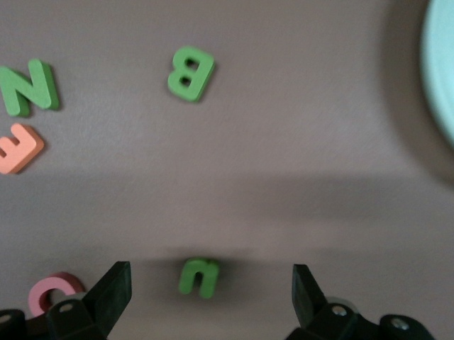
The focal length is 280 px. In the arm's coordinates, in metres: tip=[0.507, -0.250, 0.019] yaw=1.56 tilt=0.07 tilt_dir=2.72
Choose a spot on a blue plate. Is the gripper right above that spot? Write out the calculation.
Blue plate: at (437, 42)
Where the gripper would land: (213, 265)
Gap right in the picture ≈ 0.142 m
Gap up in the picture ≈ 0.142 m
Picture right, in the arm's axes = (cos(yaw), sin(yaw)) = (cos(1.56), sin(1.56)) = (0.011, 1.000)
Picture up, in the arm's axes = (-sin(yaw), cos(yaw)) = (-1.000, 0.011)
Move = gap right · picture right + gap up · picture up = 0.142 · (0.011, 1.000) + 0.142 · (-1.000, 0.011) = (-0.140, 0.144) m
Goal = tip + move = (0.507, -0.250) + (-0.140, 0.144) = (0.367, -0.106) m
Distance to move = √((-0.140)² + 0.144²) = 0.201 m
Lined up (within 0.02 m)? 0.201 ≥ 0.02, so no
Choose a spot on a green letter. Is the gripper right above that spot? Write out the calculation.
Green letter: at (186, 81)
Where the gripper would land: (213, 265)
Gap right in the picture ≈ -0.015 m
Gap up in the picture ≈ 0.124 m
Picture right, in the arm's axes = (cos(yaw), sin(yaw)) = (cos(1.56), sin(1.56)) = (0.011, 1.000)
Picture up, in the arm's axes = (-sin(yaw), cos(yaw)) = (-1.000, 0.011)
Move = gap right · picture right + gap up · picture up = -0.015 · (0.011, 1.000) + 0.124 · (-1.000, 0.011) = (-0.124, -0.014) m
Goal = tip + move = (0.507, -0.250) + (-0.124, -0.014) = (0.383, -0.264) m
Distance to move = √((-0.124)² + (-0.014)²) = 0.125 m
Lined up (within 0.02 m)? 0.125 ≥ 0.02, so no
